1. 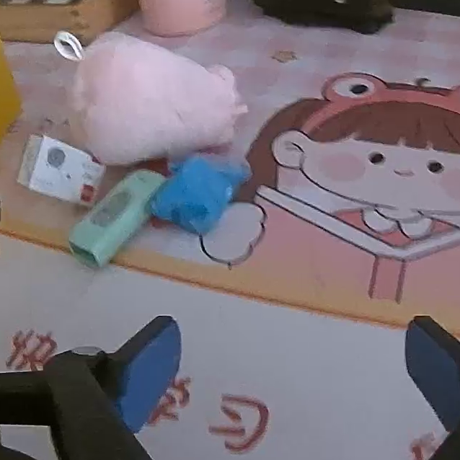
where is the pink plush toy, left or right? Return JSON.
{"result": "left"}

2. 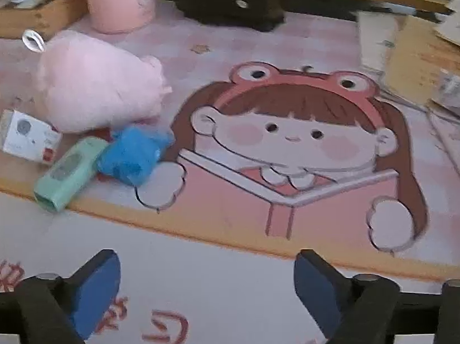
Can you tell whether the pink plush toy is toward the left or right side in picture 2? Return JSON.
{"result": "left"}

